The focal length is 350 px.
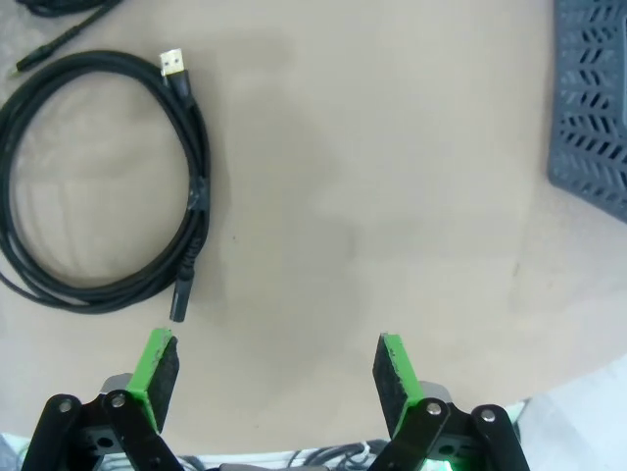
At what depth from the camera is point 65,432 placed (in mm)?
76

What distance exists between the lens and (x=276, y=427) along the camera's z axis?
0.976 ft

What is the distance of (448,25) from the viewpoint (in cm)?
19.1

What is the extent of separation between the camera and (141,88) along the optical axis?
0.584ft

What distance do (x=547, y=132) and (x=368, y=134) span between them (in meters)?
0.153

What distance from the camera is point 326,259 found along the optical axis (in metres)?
0.240

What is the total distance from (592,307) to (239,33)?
441 millimetres

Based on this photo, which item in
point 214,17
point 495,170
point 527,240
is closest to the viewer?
point 214,17

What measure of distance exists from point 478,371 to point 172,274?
0.966 feet

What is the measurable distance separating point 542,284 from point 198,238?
0.299 m

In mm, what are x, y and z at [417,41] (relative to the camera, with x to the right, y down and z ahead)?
(66, -127, 193)

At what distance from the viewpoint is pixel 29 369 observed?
0.768 feet

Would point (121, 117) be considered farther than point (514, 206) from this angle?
No

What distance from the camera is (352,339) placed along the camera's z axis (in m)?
0.270

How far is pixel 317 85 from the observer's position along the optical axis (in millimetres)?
196

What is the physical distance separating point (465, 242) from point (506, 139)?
84 mm

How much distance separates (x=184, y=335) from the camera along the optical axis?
0.244 meters

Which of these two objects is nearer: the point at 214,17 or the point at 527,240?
the point at 214,17

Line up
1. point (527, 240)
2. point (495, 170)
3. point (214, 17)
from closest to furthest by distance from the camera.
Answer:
point (214, 17), point (495, 170), point (527, 240)

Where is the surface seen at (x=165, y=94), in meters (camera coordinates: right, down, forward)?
(-0.081, -0.082, 0.172)

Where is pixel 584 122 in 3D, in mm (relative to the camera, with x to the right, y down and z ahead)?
(195, -87, 193)

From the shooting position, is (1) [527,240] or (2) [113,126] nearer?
(2) [113,126]

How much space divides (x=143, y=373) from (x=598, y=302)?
0.451m
